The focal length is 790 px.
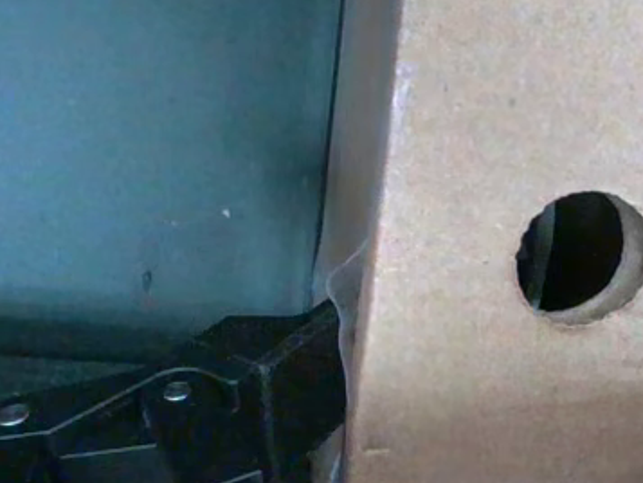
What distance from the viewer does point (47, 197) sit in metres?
0.275

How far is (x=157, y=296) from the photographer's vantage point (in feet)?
0.939

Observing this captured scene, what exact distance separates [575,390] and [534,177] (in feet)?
0.112

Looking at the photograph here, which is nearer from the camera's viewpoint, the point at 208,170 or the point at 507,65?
the point at 507,65

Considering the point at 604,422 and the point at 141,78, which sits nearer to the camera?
the point at 604,422

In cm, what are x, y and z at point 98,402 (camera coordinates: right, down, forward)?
(-3.0, 2.2, 11.3)

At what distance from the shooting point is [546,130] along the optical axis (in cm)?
10.8

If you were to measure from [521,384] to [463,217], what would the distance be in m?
0.028

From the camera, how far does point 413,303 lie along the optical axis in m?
0.114

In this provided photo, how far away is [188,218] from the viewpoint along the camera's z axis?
28.1cm

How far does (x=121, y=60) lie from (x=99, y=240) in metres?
0.060

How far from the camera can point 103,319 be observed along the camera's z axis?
0.286 meters

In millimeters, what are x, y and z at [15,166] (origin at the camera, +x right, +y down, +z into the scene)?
(-97, -24, 271)

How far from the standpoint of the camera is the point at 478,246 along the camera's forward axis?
112 millimetres

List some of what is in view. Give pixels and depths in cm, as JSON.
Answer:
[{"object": "box", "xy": [535, 89], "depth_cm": 10.7}]

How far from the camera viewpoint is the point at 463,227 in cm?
11.1

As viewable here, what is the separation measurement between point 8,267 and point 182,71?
8.8 cm
